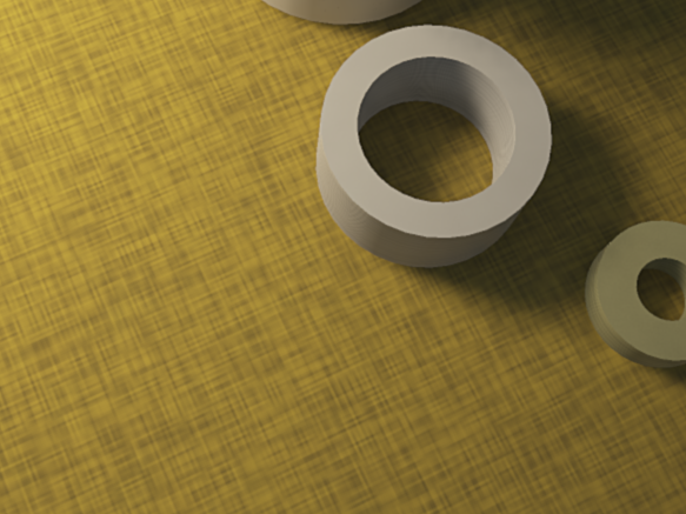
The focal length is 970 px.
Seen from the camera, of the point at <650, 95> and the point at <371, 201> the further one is the point at <650, 95>.
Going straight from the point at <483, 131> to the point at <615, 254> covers 94 mm.
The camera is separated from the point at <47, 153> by 496 mm.
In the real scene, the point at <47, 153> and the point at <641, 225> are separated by 303 mm, point to point.
